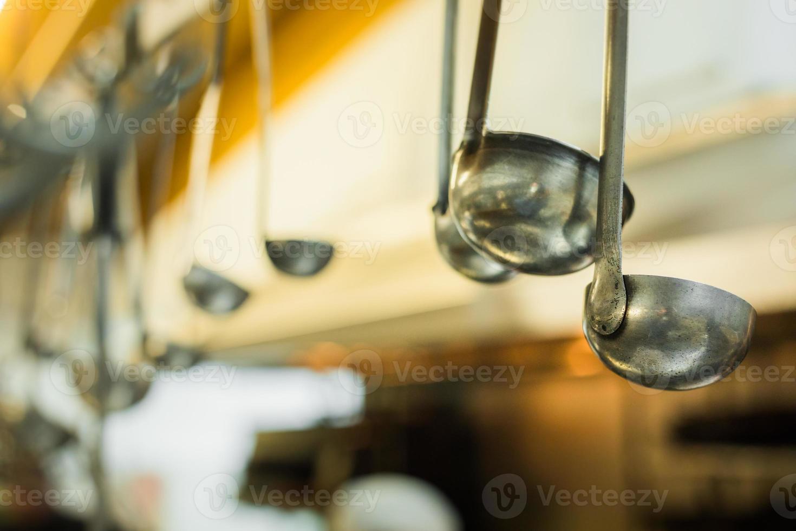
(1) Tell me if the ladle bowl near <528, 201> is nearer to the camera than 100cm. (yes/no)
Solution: Yes
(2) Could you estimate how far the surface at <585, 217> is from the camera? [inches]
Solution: About 24.9in
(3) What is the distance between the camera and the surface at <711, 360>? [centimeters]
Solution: About 58.9cm
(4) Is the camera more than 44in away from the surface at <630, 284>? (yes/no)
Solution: No
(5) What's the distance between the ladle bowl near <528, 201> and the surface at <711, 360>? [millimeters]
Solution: About 133mm
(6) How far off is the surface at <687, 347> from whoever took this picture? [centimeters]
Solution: About 58.7cm
